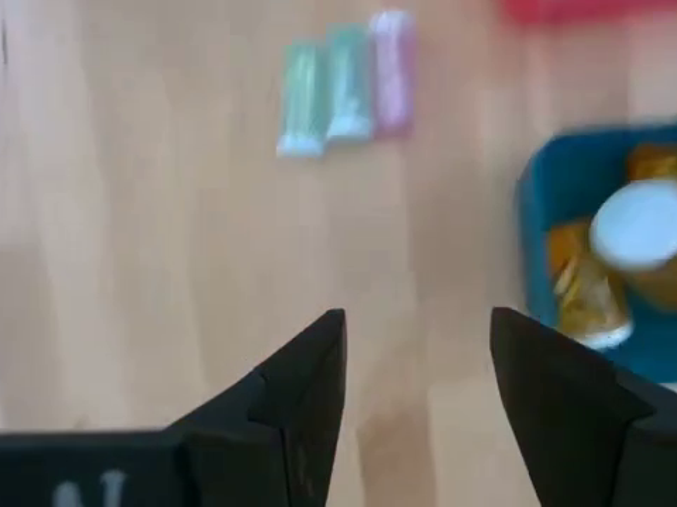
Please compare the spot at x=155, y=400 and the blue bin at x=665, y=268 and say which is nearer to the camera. The nearer one is the blue bin at x=665, y=268.
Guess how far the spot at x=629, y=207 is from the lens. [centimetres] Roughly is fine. 22 cm, roughly.
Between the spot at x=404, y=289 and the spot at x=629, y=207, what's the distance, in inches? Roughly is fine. Estimated: 5 in.
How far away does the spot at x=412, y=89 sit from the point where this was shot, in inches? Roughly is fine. The depth is 11 in.
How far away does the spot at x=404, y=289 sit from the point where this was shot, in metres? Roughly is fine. 0.28 m.
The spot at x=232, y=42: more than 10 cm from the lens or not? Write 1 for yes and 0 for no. 1
